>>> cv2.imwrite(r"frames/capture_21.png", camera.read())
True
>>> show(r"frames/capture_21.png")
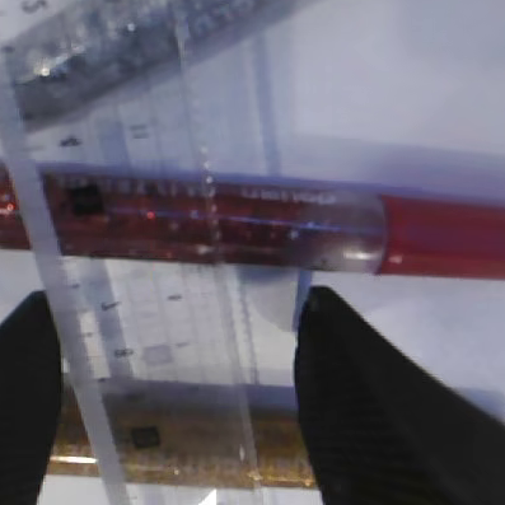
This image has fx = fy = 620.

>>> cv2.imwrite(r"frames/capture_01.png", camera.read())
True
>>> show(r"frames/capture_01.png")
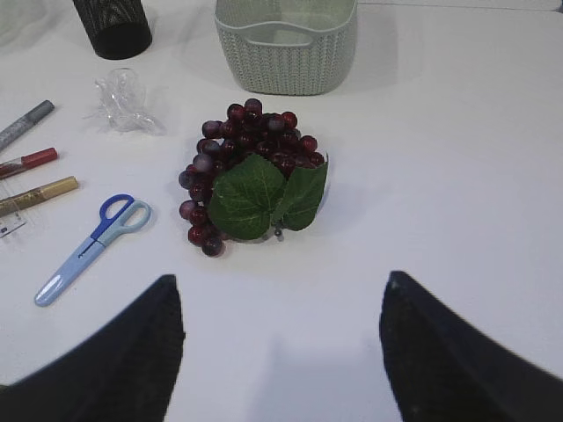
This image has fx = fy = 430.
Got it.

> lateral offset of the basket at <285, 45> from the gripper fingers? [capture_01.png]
14 mm to the right
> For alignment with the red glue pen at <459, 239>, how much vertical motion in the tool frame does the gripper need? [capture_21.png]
20 mm up
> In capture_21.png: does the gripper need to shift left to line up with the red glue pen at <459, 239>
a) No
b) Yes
a
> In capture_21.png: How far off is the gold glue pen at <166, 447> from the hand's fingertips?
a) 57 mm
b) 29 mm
b
